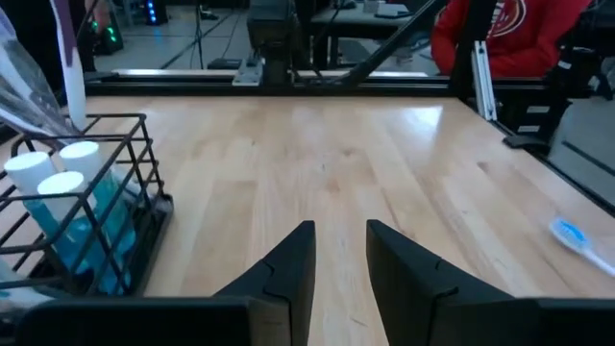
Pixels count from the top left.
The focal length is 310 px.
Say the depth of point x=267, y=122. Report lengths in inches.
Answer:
19.8in.
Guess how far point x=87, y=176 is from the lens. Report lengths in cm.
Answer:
19.9cm.
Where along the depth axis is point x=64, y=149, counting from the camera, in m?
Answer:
0.207m.
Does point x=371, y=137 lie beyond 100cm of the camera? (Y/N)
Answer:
N.
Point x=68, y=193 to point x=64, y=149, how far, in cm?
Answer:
5.9cm.
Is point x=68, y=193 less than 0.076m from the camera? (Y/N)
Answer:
N.
